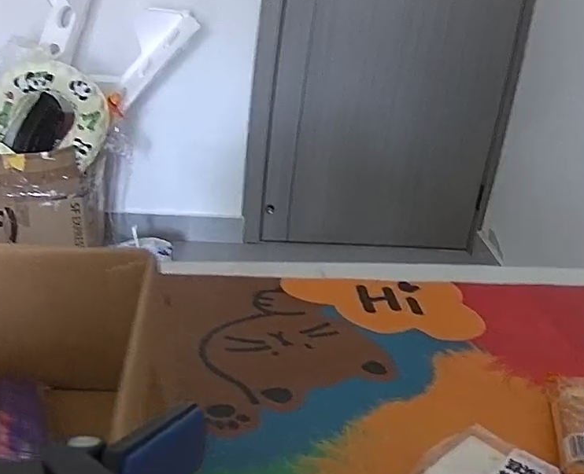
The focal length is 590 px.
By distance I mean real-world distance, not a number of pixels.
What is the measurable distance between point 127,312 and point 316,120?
5.242 feet

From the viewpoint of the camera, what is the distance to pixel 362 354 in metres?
0.397

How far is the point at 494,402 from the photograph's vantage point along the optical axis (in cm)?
35.8

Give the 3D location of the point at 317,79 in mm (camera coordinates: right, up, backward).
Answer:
(69, 488, -1780)

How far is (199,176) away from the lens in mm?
1895

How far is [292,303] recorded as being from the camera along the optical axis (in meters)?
0.450

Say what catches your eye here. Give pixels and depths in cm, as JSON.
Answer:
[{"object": "cardboard box", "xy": [11, 310], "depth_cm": 30.0}]

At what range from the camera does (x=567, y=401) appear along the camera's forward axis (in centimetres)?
32.7

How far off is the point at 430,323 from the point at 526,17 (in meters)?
1.637

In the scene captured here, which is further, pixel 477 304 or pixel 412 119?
pixel 412 119

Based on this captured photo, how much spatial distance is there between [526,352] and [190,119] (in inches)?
60.83

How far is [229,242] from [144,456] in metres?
1.908

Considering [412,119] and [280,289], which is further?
[412,119]

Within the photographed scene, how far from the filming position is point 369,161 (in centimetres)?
192.1

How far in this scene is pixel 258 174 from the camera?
1.912m

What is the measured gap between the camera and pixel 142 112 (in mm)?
1775

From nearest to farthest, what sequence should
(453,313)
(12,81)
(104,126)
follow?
(453,313) < (12,81) < (104,126)

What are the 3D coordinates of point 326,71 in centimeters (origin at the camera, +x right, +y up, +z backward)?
(9.5, 51.2, -177.1)
